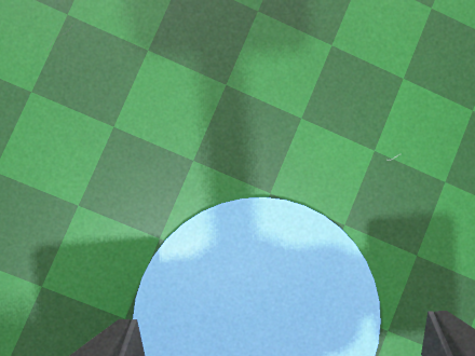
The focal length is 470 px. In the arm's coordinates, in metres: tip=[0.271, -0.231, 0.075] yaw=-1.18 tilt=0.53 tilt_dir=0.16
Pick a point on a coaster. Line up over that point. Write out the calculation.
Coaster: at (258, 302)
Where the gripper would land: (262, 299)
Offset right in the image ≈ -0.002 m
Offset up in the image ≈ -0.001 m
Image right, in the arm's axes = (cos(yaw), sin(yaw)) = (cos(-1.18), sin(-1.18)) = (0.381, -0.925)
Image up, in the arm's axes = (-sin(yaw), cos(yaw)) = (0.925, 0.381)
Move = offset right × image right + offset up × image up = -0.002 × (0.381, -0.925) + (-0.001) × (0.925, 0.381) = (-0.002, 0.001) m
New position = tip + move = (0.271, -0.231) + (-0.002, 0.001) = (0.269, -0.230) m
Length of the move = √((-0.002)² + 0.001²) = 0.002 m
Already lined up (within 0.02 m)? 0.002 < 0.02, so yes
